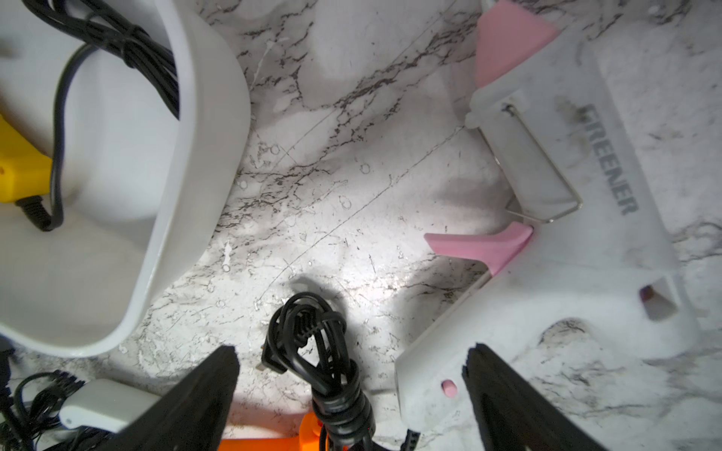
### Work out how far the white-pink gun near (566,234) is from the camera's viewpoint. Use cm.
approx. 10.6 cm

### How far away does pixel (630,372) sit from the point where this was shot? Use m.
approx. 0.158 m

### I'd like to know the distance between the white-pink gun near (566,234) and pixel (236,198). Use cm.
approx. 17.2 cm

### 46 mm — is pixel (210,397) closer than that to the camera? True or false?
false

